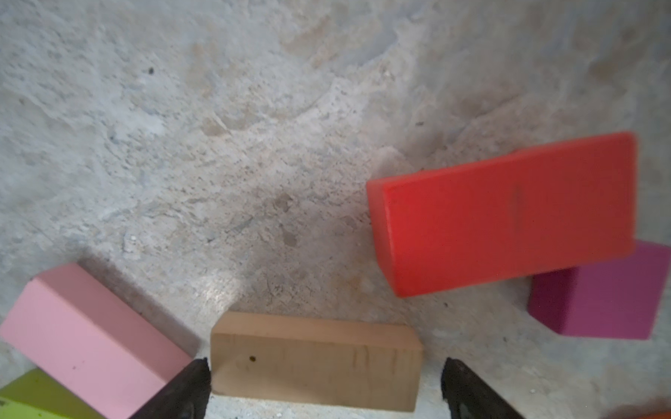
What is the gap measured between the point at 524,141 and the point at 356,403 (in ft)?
0.341

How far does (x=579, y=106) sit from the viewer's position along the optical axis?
91mm

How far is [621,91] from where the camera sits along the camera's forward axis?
0.091 metres

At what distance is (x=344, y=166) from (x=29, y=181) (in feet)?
0.389

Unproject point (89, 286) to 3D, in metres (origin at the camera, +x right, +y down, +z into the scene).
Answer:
(-0.093, 0.027, 0.089)

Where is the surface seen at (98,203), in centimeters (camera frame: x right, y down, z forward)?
(-9.0, -0.2, 9.2)

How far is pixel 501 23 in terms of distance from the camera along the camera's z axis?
88 mm

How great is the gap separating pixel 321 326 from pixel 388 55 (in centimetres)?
9.2

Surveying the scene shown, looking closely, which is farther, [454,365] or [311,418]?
[311,418]

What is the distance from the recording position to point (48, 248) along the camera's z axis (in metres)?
0.094

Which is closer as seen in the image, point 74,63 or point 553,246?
point 553,246

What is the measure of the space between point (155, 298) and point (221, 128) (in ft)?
0.226

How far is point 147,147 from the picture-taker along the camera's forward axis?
91mm

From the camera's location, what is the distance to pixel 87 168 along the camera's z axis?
0.299 feet

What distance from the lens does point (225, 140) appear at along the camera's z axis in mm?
91

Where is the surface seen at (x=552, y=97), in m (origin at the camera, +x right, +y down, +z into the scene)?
(0.072, -0.035, 0.091)

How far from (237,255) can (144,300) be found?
4.3 centimetres

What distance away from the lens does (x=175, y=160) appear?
0.091 metres

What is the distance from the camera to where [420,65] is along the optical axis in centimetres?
8.9

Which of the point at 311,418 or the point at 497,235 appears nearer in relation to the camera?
the point at 497,235

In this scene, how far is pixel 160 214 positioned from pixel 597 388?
0.187 m
